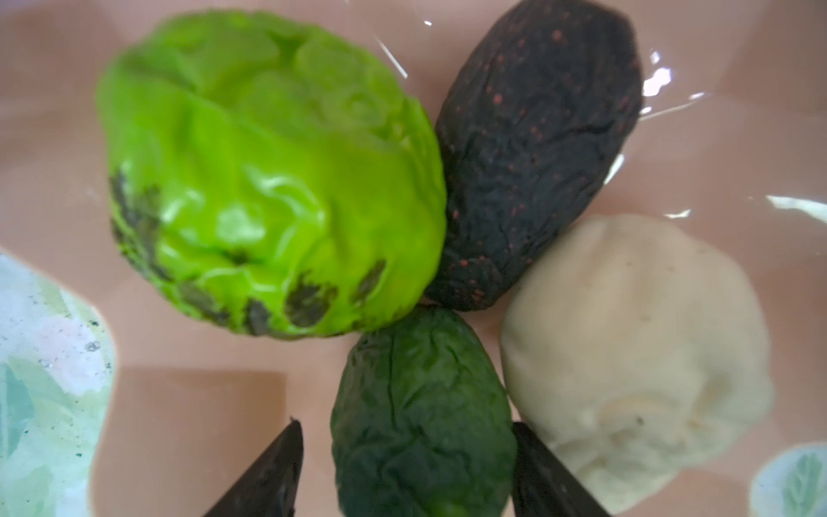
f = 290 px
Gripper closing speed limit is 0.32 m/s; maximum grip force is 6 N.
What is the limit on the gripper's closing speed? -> 0.32 m/s
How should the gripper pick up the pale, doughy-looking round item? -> Grip it gently around its sides, since it looks soft and could be dented.
How far does the arm still need to advance before the fingertips are even with the dark speckled fruit near (x=532, y=157)? -> 10 millimeters
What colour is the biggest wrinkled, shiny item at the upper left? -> Bright lime green with dark patches
I'm the arm. In my wrist camera, how far is the dark speckled fruit near (x=532, y=157) above or below where I'm pointing? -> 80 millimeters up
my fingertips and the dark green avocado near (x=421, y=416), less than 45 millimeters apart? Reply YES or NO. -> YES
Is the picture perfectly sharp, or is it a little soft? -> A little soft and blurry
Compute the distance between the fingertips and the peach-pink dish near (x=188, y=425). -> 71 millimeters
